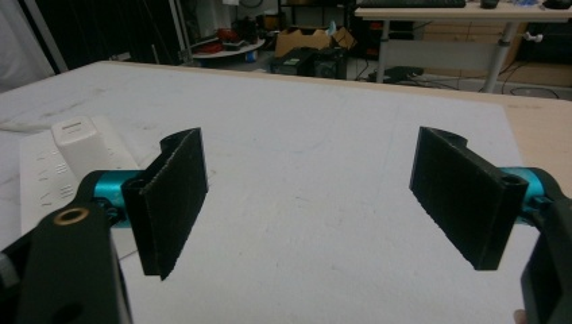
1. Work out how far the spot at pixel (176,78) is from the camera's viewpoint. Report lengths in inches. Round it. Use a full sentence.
Looking through the camera, the spot at pixel (176,78) is about 21 in away.
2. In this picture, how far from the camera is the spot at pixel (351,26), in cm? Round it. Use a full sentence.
The spot at pixel (351,26) lies at roughly 265 cm from the camera.
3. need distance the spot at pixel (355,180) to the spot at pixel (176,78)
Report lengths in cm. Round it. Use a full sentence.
The estimated distance from the spot at pixel (176,78) to the spot at pixel (355,180) is 42 cm.
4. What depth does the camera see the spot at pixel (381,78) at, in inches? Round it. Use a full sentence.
Seen from the camera, the spot at pixel (381,78) lies at a depth of 71 in.
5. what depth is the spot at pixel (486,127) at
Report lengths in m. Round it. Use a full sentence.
Looking through the camera, the spot at pixel (486,127) is about 0.34 m away.
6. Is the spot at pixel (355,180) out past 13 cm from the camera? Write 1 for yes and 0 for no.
1
